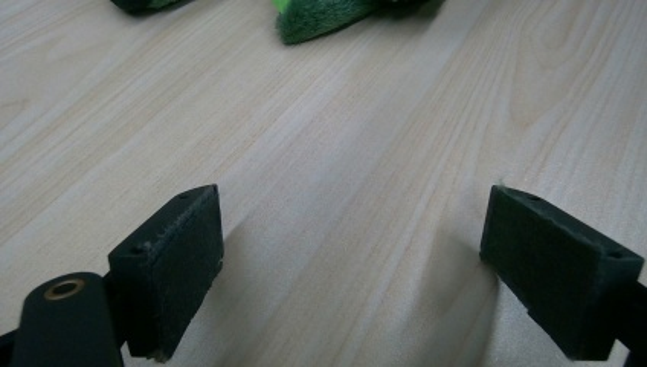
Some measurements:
Checking: how far is the spot at (16, 61) from the spot at (432, 265), in mm?
=> 189
What's the depth to the spot at (572, 271), in mm?
=> 61
Which is closer: the spot at (432, 265), the spot at (16, 61)?
=> spot at (432, 265)
Say which is more distant from the camera: the spot at (41, 204) or the spot at (185, 217).
=> spot at (41, 204)
Between the spot at (597, 42) and the spot at (556, 308), which is further from where the shot was taken?
=> spot at (597, 42)
I'd like to know the distance between the spot at (41, 204) and the spot at (185, 217). I need it in mm.
=> 79
